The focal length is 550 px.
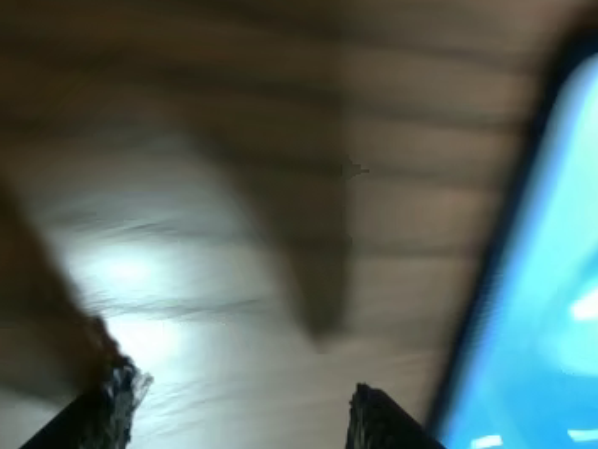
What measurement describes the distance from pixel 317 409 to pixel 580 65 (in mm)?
80

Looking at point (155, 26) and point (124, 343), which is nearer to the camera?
point (155, 26)

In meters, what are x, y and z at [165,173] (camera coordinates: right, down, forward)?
(-0.019, -0.007, 0.078)

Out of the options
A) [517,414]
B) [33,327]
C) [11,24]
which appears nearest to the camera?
[11,24]

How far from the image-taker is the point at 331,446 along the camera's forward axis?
0.410 ft

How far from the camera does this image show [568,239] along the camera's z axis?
105 mm

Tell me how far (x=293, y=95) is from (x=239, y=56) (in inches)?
0.40

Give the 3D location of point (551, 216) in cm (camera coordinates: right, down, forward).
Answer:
(4.3, -0.1, 10.0)

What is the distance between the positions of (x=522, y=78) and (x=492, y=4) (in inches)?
0.57

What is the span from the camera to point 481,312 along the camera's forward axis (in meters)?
0.114

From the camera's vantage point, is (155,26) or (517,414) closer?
(155,26)

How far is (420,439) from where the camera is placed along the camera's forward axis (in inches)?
2.96

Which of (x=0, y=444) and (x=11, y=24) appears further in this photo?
(x=0, y=444)

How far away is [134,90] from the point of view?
0.071 meters

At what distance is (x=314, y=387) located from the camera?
113mm

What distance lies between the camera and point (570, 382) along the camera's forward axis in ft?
0.424

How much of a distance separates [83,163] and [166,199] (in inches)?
0.52

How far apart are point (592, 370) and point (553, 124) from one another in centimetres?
6.4

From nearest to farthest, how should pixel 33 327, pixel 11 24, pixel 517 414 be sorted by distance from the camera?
1. pixel 11 24
2. pixel 33 327
3. pixel 517 414

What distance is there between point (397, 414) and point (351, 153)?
4.0cm

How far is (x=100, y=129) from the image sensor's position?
0.234ft

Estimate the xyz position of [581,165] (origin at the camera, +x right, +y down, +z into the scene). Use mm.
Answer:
(46, -10, 96)

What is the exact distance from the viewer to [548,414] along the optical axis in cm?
13.3
